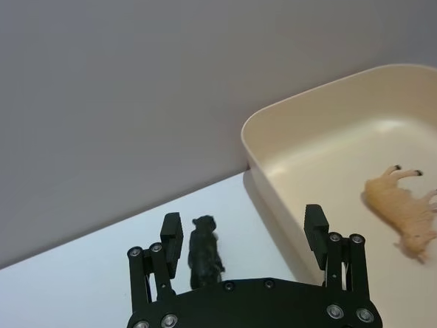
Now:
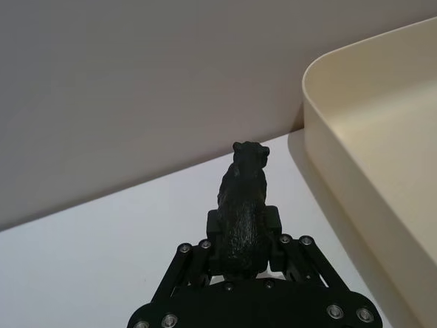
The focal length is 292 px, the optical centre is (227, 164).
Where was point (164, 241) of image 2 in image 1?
hidden
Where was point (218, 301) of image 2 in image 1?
on the gripper
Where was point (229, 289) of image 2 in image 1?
on the gripper
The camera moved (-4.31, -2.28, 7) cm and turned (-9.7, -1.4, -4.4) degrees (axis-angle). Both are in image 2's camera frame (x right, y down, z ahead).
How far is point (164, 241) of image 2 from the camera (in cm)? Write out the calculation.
In image 1: hidden, so can't triangulate
Estimated depth ≈ 27.9 cm
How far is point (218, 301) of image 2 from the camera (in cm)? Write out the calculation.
In image 1: it moves with the camera, so can't triangulate
Estimated depth ≈ 11.8 cm
